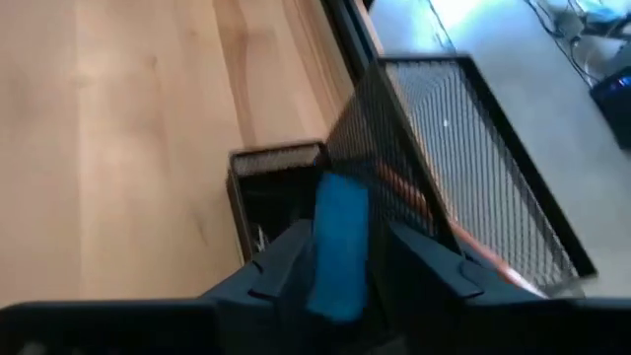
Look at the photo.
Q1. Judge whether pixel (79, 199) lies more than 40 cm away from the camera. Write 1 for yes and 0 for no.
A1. 0

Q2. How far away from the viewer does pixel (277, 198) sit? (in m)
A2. 0.183 m

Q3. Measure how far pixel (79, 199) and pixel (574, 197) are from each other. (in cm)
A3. 197.7 cm

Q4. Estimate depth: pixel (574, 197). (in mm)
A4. 1577 mm

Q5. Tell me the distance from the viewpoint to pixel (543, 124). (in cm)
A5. 175.6 cm

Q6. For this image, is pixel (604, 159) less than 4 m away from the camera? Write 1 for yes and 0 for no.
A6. 1

